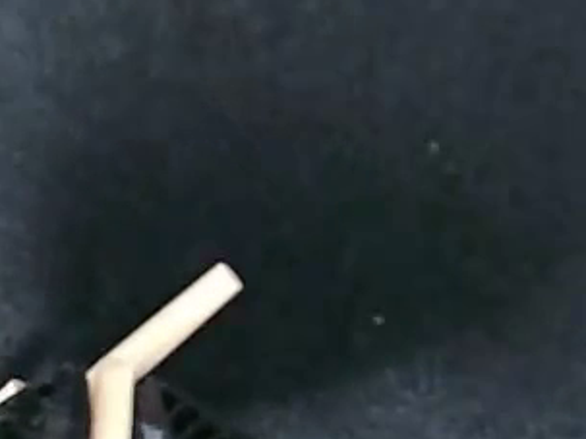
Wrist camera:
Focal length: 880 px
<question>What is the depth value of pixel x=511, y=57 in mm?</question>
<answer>About 105 mm.</answer>
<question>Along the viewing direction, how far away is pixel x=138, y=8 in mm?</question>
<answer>About 104 mm.</answer>
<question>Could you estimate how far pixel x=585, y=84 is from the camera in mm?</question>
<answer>About 105 mm.</answer>
